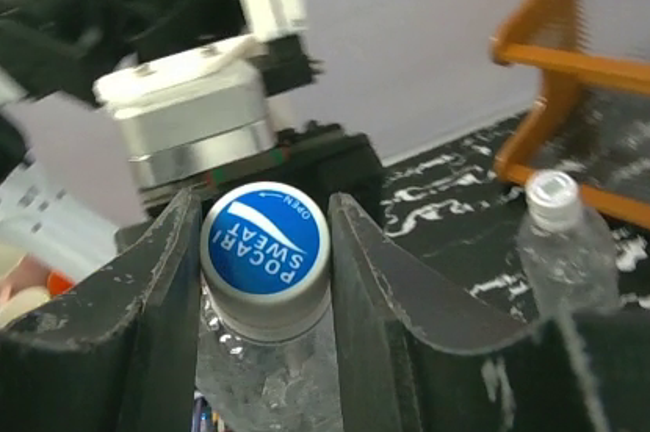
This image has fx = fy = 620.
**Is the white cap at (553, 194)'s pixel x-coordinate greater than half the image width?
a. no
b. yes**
b. yes

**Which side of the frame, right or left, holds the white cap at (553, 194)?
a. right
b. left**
a. right

